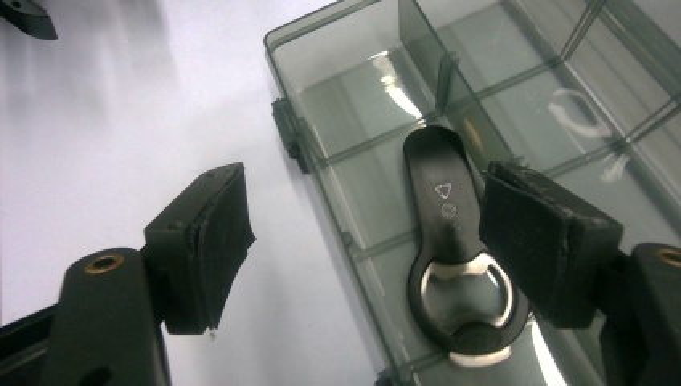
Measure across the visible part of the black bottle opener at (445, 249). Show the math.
True span ≈ 9.4 cm
Endpoints: (403, 148), (493, 363)
Apparent span = √((493 - 403)² + (363 - 148)²) = 233 px
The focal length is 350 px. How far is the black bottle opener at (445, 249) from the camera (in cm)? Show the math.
Distance = focal length × true span / apparent span = 350 × 9.4 / 233 = 14.1 cm
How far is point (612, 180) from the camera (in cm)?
14.8
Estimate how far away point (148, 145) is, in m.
0.199
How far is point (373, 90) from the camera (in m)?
0.181
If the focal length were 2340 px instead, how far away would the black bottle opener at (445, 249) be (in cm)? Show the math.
Distance = focal length × true span / apparent span = 2340 × 9.4 / 233 = 94.4 cm
